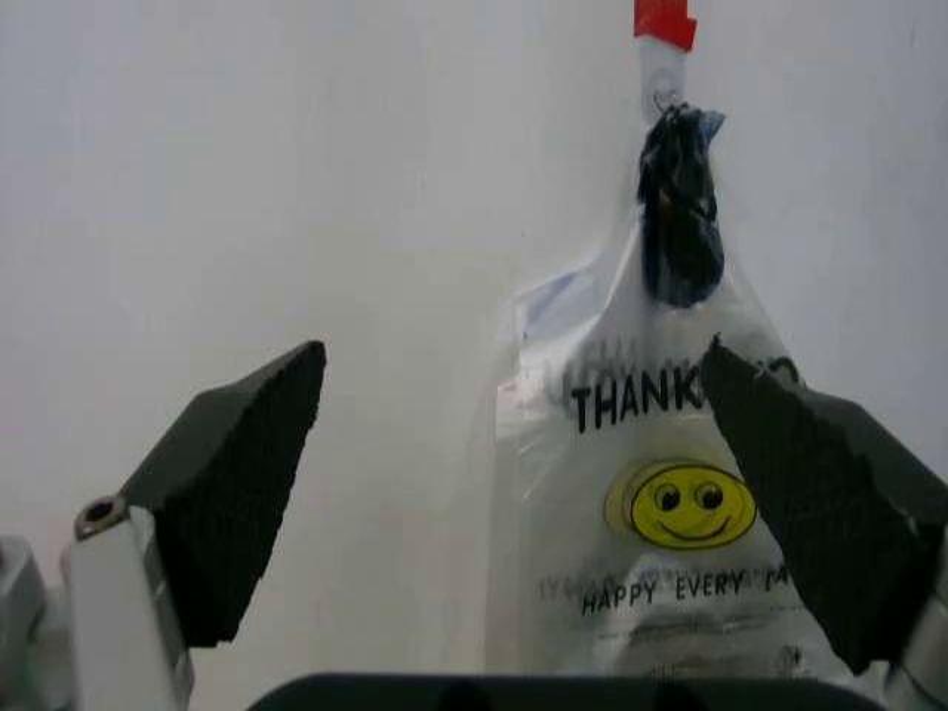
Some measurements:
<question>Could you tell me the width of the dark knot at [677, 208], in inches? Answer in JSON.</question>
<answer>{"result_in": 2.3}</answer>
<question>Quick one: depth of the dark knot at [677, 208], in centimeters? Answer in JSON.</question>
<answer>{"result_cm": 39.7}</answer>
